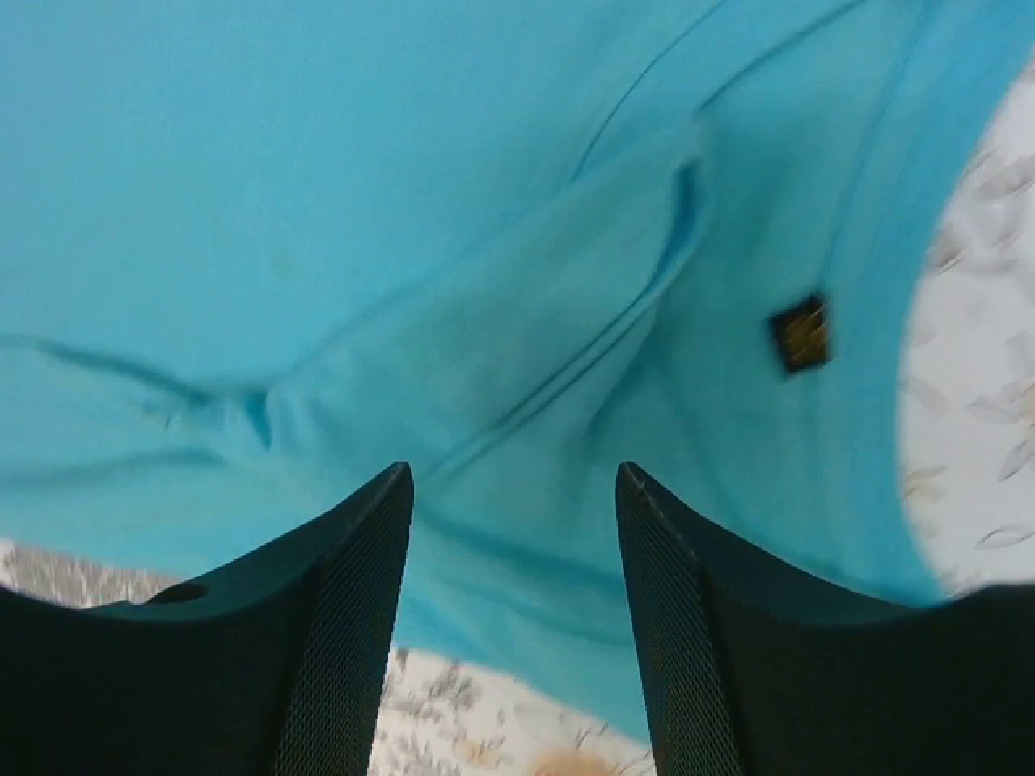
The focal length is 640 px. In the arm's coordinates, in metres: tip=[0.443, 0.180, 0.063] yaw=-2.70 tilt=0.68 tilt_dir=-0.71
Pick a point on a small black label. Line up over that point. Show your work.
Small black label: at (799, 327)
Where the gripper would land: (563, 420)
Error right in the picture ≈ 0.062 m
Error up in the picture ≈ 0.033 m
Picture right, in the arm's axes = (cos(yaw), sin(yaw)) = (cos(-2.70), sin(-2.70)) = (-0.904, -0.427)
Picture up, in the arm's axes = (-sin(yaw), cos(yaw)) = (0.427, -0.904)
Move = error right × picture right + error up × picture up = 0.062 × (-0.904, -0.427) + 0.033 × (0.427, -0.904) = (-0.042, -0.056) m
New position = tip + move = (0.443, 0.180) + (-0.042, -0.056) = (0.401, 0.124) m
Distance to move = √((-0.042)² + (-0.056)²) = 0.070 m
Lined up before the move (within 0.02 m)? 0.070 ≥ 0.02, so no
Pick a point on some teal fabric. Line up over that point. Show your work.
Teal fabric: at (487, 243)
Where the gripper would land: (563, 420)
Error right in the picture ≈ -0.024 m
Error up in the picture ≈ 0.052 m
Picture right, in the arm's axes = (cos(yaw), sin(yaw)) = (cos(-2.70), sin(-2.70)) = (-0.904, -0.427)
Picture up, in the arm's axes = (-sin(yaw), cos(yaw)) = (0.427, -0.904)
Move = error right × picture right + error up × picture up = -0.024 × (-0.904, -0.427) + 0.052 × (0.427, -0.904) = (0.044, -0.037) m
New position = tip + move = (0.443, 0.180) + (0.044, -0.037) = (0.487, 0.143) m
Distance to move = √(0.044² + (-0.037)²) = 0.057 m
Lined up before the move (within 0.02 m)? 0.057 ≥ 0.02, so no
